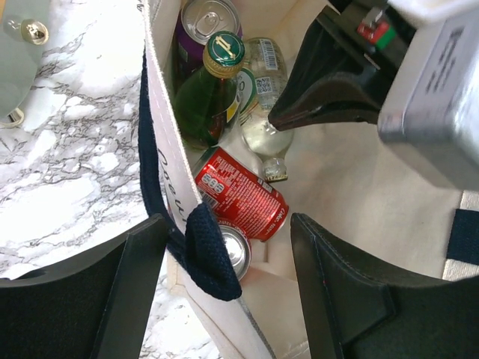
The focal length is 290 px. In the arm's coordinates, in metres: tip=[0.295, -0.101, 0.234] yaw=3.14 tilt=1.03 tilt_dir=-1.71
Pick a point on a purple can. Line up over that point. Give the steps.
Purple can: pixel (203, 18)
Spot straight below the gripper: (197, 222)
Gap right in the image: about -0.006 m, ignoring height (the point only appears right of the landing spot because of the viewpoint)
Gap up in the image: about 0.183 m
Image right, in the arm's axes = (cos(yaw), sin(yaw)) = (cos(3.14), sin(3.14)) = (-1.000, 0.002)
Image up, in the arm's axes = (-sin(yaw), cos(yaw)) = (-0.002, -1.000)
Move = gap right * image right + gap up * image up = -0.006 * (-1.000, 0.002) + 0.183 * (-0.002, -1.000) = (0.006, -0.183) m
Target = tip + move = (0.295, -0.101) + (0.006, -0.183) = (0.301, -0.284) m
Distance to move = sqrt(0.006^2 + (-0.183)^2) = 0.183 m
Lined up to begin with (within 0.02 m)? 0.183 >= 0.02, so no
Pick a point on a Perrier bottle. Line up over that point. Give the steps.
Perrier bottle: pixel (206, 101)
Spot straight below the gripper: (197, 222)
Gap right in the image: about -0.004 m
Gap up in the image: about 0.097 m
Image right, in the arm's axes = (cos(yaw), sin(yaw)) = (cos(3.14), sin(3.14)) = (-1.000, 0.002)
Image up, in the arm's axes = (-sin(yaw), cos(yaw)) = (-0.002, -1.000)
Move = gap right * image right + gap up * image up = -0.004 * (-1.000, 0.002) + 0.097 * (-0.002, -1.000) = (0.004, -0.097) m
Target = tip + move = (0.295, -0.101) + (0.004, -0.097) = (0.299, -0.198) m
Distance to move = sqrt(0.004^2 + (-0.097)^2) = 0.097 m
Lined up to begin with (within 0.02 m)? 0.097 >= 0.02, so no
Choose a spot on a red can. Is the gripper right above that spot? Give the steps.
Red can: pixel (238, 196)
Spot straight below the gripper: (197, 222)
Gap right in the image: about 0.038 m
Gap up in the image: about 0.027 m
Image right, in the arm's axes = (cos(yaw), sin(yaw)) = (cos(3.14), sin(3.14)) = (-1.000, 0.002)
Image up, in the arm's axes = (-sin(yaw), cos(yaw)) = (-0.002, -1.000)
Move = gap right * image right + gap up * image up = 0.038 * (-1.000, 0.002) + 0.027 * (-0.002, -1.000) = (-0.038, -0.027) m
Target = tip + move = (0.295, -0.101) + (-0.038, -0.027) = (0.257, -0.128) m
Distance to move = sqrt((-0.038)^2 + (-0.027)^2) = 0.047 m
Lined up (within 0.02 m)? 0.047 >= 0.02, so no
